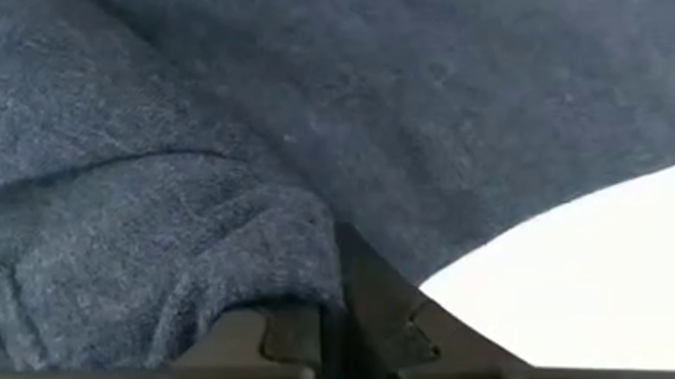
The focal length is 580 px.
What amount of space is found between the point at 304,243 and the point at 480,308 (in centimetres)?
7.7

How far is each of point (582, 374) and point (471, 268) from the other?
11.5 cm

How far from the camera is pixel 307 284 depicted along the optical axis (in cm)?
7.9

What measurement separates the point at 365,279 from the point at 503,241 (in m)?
0.08

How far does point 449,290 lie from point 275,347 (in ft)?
0.32

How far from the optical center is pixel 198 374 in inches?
1.41

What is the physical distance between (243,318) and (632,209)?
0.360 ft

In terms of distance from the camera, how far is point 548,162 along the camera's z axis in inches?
5.66

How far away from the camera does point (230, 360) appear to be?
0.06 meters

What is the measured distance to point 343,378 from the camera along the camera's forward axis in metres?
0.08

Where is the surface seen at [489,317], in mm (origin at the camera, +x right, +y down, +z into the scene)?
(37, 32, 154)

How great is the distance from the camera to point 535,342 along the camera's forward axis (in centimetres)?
15.4

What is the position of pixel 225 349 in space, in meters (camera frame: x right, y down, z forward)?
(-0.012, 0.017, 0.061)

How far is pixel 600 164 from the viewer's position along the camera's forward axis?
0.14 metres

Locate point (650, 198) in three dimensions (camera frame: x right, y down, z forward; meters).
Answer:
(0.071, 0.002, 0.144)

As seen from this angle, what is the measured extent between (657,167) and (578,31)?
0.04 meters

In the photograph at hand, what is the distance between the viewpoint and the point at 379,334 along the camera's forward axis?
0.07 m

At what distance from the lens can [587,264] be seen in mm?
148
